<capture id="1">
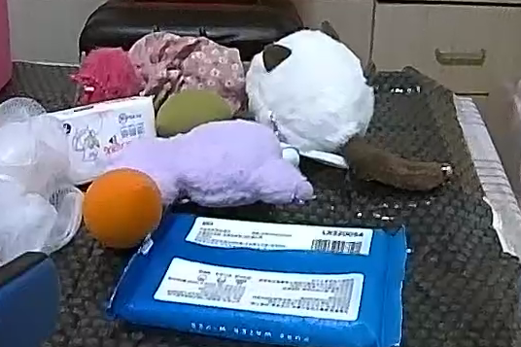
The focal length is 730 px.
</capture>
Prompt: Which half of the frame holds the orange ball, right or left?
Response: Left.

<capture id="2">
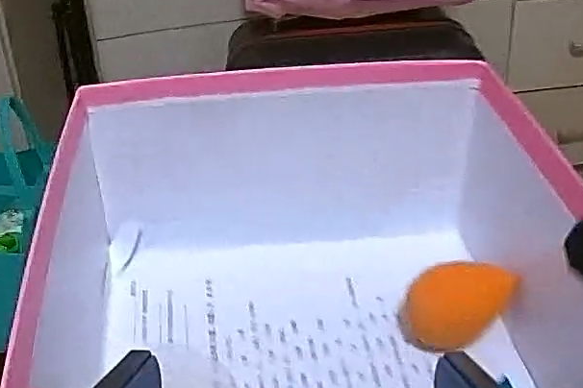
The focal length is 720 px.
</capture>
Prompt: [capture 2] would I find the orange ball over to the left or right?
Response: Right.

